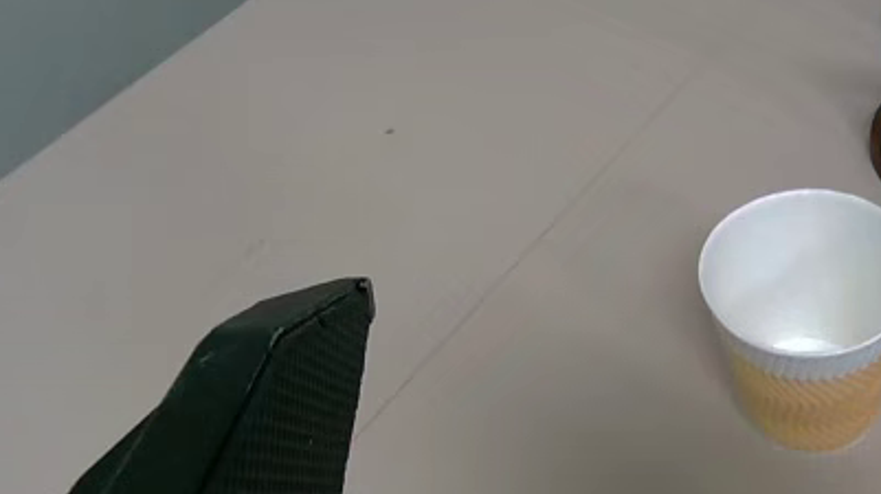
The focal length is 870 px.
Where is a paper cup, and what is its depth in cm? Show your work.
Position in the image: (809, 273)
Edges: (761, 426), (835, 192)
Apparent size = √((835 - 761)² + (426 - 192)²) = 245 px
Physical size ≈ 9.1 cm
Distance from the camera = focal length · physical size / apparent size = 870 · 9.1 / 245 = 32.3 cm
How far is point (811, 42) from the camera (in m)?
0.492
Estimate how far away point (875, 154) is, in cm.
41.9
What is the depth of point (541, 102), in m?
0.518
